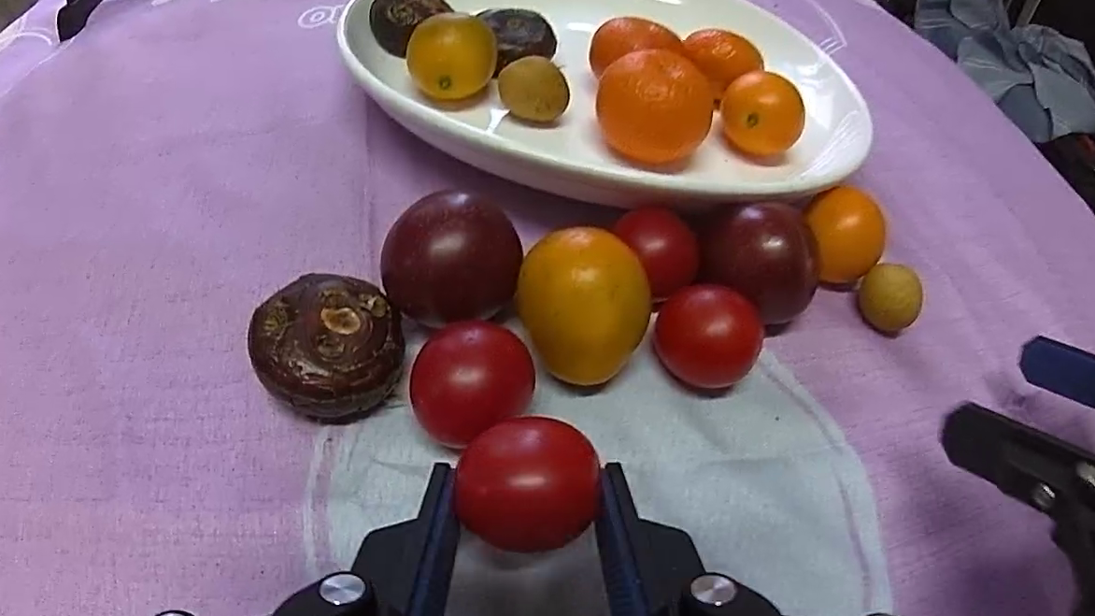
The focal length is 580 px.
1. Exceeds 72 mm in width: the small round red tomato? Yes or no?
no
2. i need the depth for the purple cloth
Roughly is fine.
175 mm
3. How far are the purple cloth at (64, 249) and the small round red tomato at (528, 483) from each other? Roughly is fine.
207 mm
